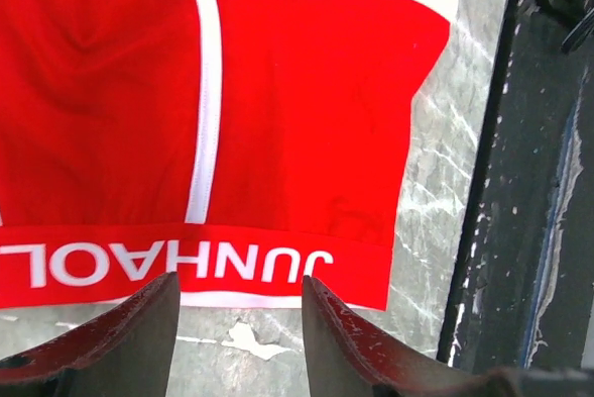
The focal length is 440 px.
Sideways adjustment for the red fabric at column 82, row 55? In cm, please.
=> left: 6.9 cm
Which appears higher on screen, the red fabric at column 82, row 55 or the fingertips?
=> the red fabric at column 82, row 55
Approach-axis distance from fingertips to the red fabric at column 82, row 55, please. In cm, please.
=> approx. 9.1 cm
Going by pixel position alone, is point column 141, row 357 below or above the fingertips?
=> below
